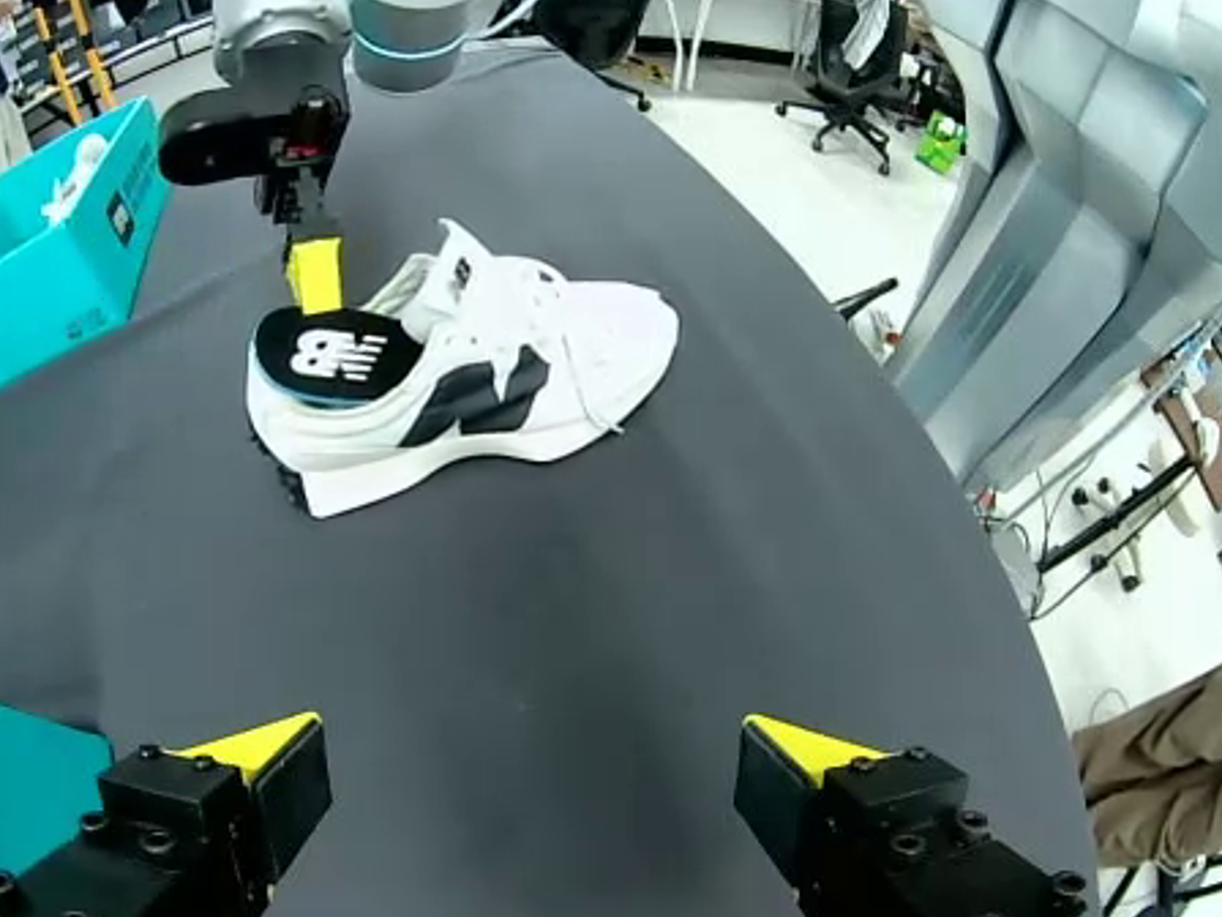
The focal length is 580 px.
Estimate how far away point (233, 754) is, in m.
0.075
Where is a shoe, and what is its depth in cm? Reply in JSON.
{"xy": [481, 356], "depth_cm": 31.8}
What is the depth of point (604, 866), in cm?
26.3
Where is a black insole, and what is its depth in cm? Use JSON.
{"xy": [350, 356], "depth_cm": 29.4}
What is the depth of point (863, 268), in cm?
168.7
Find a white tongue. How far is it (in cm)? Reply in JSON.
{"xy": [465, 260], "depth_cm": 28.9}
